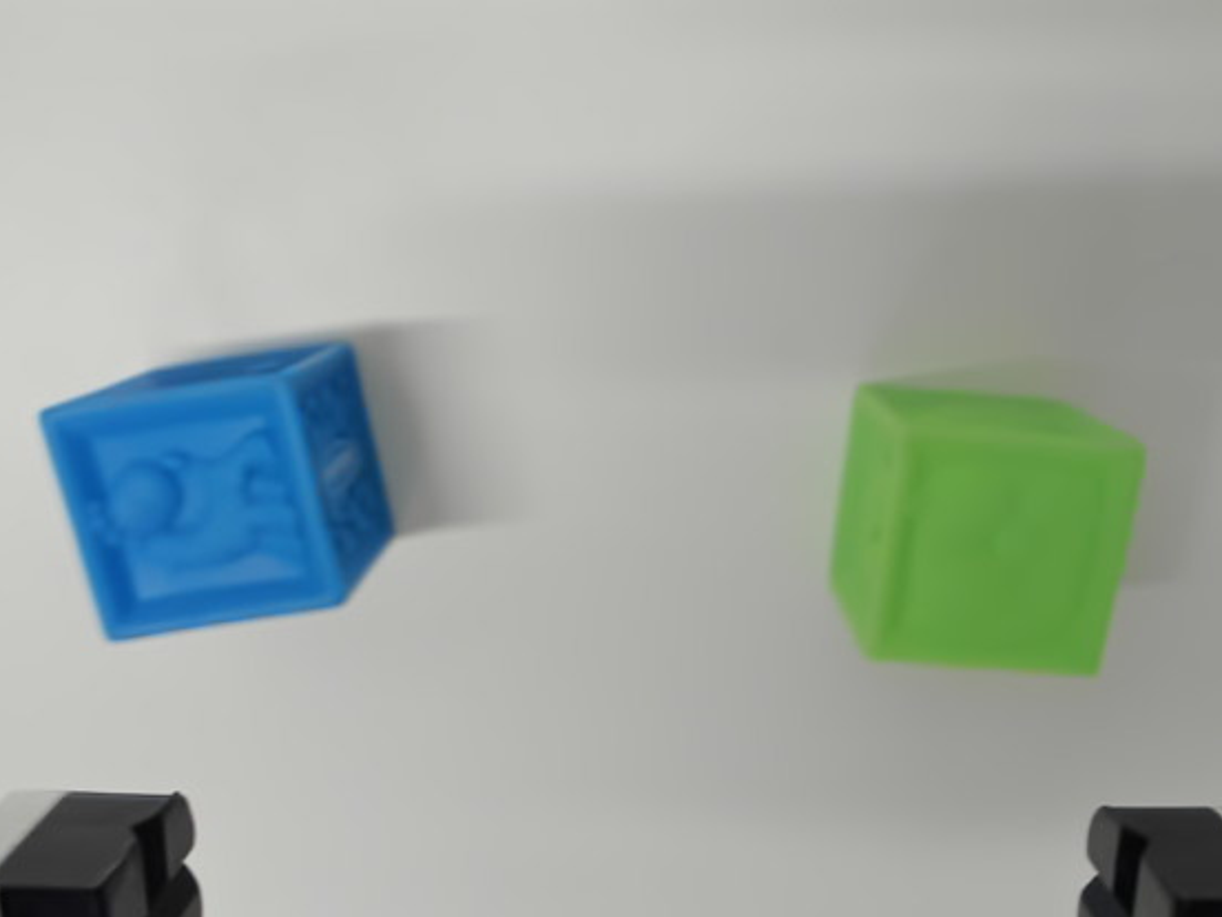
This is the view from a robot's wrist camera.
Could you tell me whether the green cube at pixel (988, 508) would fit into a gap 10 centimetres wide? Answer: yes
Camera distance of the green cube at pixel (988, 508) in centimeters? Answer: approximately 24.4 centimetres
